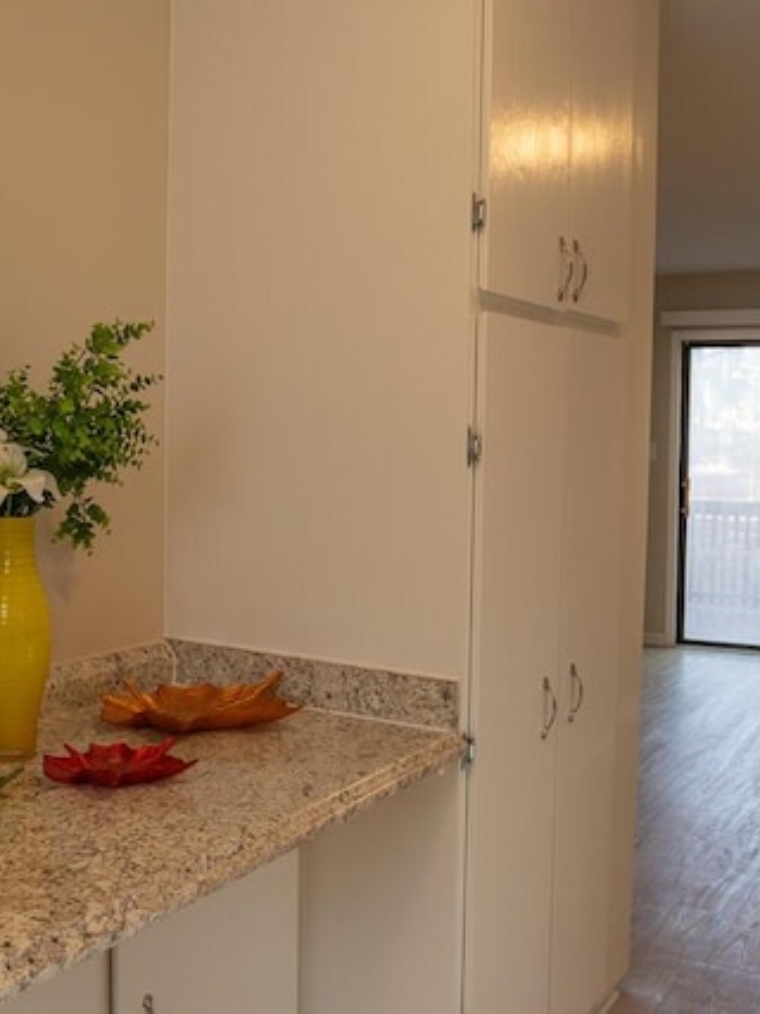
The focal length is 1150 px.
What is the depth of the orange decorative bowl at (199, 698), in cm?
184.1
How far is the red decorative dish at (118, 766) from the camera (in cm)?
152.6
